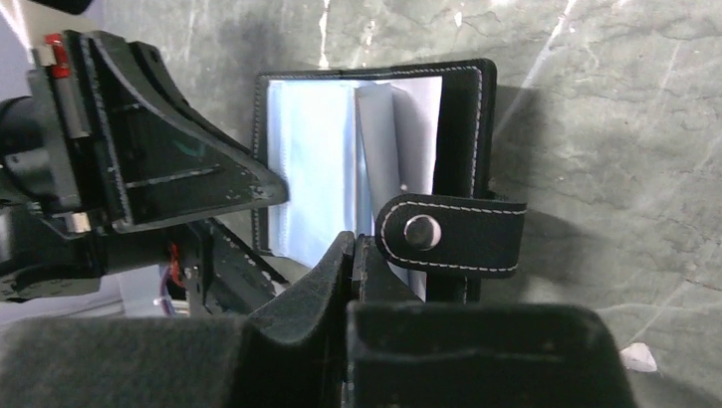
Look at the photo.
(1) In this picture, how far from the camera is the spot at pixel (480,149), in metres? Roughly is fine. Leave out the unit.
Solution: 0.14
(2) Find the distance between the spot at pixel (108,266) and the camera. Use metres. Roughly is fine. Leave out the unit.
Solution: 0.39
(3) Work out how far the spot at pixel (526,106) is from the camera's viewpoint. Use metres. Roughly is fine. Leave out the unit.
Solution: 0.14
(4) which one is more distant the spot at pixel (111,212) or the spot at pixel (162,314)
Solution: spot at pixel (162,314)
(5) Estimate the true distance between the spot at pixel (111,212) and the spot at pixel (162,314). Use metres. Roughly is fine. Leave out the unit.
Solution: 0.35
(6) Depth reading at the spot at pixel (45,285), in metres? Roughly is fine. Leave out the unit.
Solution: 0.34
